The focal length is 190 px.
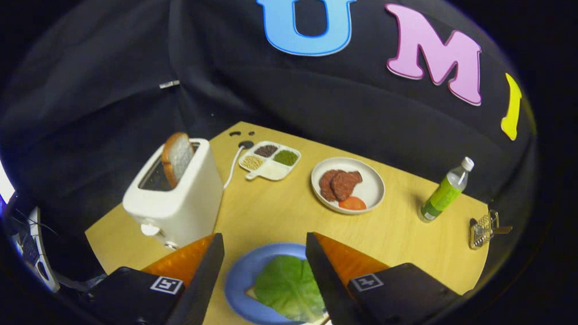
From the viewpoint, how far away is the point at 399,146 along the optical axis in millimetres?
558

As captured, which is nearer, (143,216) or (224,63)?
(143,216)

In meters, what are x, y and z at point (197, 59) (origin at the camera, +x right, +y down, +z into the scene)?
(-0.408, -0.556, 0.671)

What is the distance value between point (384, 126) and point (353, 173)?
0.22 m

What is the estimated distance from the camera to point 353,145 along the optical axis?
64.3 cm

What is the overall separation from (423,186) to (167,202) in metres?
0.67

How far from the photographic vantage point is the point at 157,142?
73.9 cm

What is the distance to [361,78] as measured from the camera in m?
0.48

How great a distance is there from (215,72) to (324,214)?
2.546 feet

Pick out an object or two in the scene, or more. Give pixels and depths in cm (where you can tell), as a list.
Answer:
- green bottle [444, 191]
- divided white tray [270, 161]: 54.9 cm
- white toaster [175, 194]: 23.6 cm
- white plate [373, 189]: 47.6 cm
- blue plate [242, 272]: 27.2 cm
- green leaf [289, 288]: 24.4 cm

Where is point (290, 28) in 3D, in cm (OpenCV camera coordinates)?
(2.3, -49.5, 45.4)

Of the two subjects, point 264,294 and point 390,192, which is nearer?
point 264,294

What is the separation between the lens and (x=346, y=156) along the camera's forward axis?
23.85 inches

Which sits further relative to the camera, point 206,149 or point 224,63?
point 224,63

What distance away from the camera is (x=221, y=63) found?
654 mm

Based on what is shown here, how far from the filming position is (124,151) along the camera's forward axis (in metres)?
0.58

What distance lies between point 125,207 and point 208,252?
0.22 metres

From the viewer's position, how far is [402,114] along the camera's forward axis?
1.606 feet
